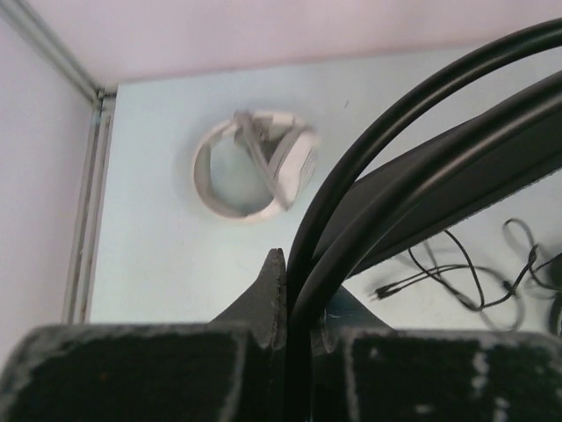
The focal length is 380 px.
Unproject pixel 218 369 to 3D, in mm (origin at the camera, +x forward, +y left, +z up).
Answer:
(32, 5, -13)

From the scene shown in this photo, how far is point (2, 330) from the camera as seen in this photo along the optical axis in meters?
0.534

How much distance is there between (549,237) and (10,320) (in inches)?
31.35

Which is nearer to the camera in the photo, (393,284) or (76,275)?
(393,284)

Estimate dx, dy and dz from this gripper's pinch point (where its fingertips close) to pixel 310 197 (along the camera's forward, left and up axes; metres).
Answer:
(0.472, -0.042, 0.040)

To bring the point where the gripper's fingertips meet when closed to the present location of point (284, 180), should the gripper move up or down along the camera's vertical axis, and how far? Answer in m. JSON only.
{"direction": "up", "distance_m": 0.062}

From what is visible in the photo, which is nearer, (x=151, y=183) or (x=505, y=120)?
(x=505, y=120)

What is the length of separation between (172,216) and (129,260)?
0.096 meters

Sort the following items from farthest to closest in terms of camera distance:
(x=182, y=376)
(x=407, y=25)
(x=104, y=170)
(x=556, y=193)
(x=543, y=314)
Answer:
1. (x=104, y=170)
2. (x=407, y=25)
3. (x=556, y=193)
4. (x=543, y=314)
5. (x=182, y=376)

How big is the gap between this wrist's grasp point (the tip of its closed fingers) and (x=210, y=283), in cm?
46.6

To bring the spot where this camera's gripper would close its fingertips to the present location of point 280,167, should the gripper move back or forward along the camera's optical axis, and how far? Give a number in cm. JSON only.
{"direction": "forward", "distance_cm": 39.4}

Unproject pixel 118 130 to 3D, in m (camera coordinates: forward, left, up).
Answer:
(0.718, 0.300, 0.149)

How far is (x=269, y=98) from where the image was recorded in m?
0.703

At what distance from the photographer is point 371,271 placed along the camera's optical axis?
1.857 feet

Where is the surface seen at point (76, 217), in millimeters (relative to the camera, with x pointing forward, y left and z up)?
(701, 366, -12)

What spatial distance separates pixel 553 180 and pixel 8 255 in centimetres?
83.6

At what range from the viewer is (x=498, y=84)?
0.654 metres

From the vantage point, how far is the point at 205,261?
1.987 ft

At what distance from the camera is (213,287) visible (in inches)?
23.18

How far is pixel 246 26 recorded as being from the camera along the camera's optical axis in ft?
2.139

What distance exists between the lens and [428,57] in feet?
2.276

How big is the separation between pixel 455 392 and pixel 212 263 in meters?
0.589

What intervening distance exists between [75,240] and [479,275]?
67.2 centimetres

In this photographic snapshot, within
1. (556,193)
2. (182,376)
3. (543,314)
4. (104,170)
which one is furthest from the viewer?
(104,170)

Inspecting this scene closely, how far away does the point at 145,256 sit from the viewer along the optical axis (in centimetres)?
62.1
